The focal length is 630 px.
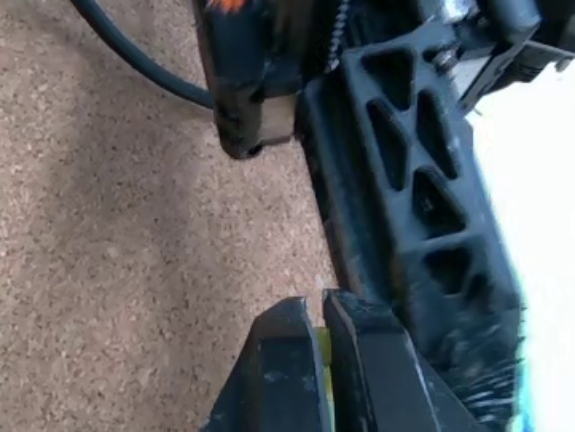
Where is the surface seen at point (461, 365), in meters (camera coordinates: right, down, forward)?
(0.028, 0.025, 0.102)

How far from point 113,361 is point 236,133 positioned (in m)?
0.070

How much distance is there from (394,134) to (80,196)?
0.312 feet

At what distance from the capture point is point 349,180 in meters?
0.118

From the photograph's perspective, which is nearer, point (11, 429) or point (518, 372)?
point (518, 372)

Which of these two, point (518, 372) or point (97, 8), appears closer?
point (518, 372)

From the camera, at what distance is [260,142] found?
0.139 m

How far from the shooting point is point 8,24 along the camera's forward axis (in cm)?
17.3

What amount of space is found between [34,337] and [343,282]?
7.9 cm

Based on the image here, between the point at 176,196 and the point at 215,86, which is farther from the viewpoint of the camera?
the point at 176,196

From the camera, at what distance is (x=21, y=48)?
0.173 meters

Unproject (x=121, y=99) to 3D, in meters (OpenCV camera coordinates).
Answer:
(-0.051, -0.036, 0.193)

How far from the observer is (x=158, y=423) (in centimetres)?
16.4

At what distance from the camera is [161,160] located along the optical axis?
0.641ft

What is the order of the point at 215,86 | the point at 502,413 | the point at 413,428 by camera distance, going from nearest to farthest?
the point at 413,428
the point at 502,413
the point at 215,86

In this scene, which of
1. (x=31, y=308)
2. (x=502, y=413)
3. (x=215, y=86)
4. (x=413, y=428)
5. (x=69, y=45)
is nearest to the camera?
(x=413, y=428)

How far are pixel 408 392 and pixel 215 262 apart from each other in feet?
0.437

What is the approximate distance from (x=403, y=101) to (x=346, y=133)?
0.012m

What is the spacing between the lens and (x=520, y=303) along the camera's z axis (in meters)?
0.102

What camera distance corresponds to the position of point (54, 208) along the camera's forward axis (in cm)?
16.3

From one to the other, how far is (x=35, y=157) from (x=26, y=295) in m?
0.038

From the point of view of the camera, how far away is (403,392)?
0.070 metres

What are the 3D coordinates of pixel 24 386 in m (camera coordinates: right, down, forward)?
(-0.061, 0.040, 0.141)
